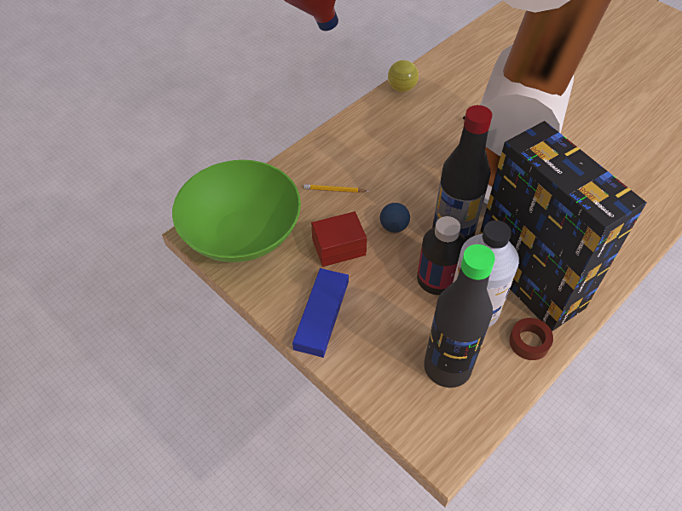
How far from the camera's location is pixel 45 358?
155.3 cm

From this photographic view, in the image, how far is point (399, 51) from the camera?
222.7 centimetres

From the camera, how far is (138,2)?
2396 millimetres

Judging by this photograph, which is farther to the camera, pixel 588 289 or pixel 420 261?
pixel 420 261

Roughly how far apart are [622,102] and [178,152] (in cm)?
127.6

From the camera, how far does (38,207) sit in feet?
5.99

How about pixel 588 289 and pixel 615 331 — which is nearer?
pixel 588 289

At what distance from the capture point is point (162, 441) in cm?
143.4

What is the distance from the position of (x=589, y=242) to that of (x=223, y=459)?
0.99 meters

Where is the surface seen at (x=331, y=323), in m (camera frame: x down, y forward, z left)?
(0.085, 0.830, 0.012)

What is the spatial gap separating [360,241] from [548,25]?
13.74 inches

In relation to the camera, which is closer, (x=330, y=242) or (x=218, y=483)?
(x=330, y=242)

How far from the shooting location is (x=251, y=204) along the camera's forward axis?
0.96 m

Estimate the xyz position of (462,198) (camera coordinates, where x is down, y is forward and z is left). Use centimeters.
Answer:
(-7.1, 82.3, -15.2)

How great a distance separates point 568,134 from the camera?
105.8cm

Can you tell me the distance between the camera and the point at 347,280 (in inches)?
34.46

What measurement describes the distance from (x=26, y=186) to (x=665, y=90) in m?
1.63
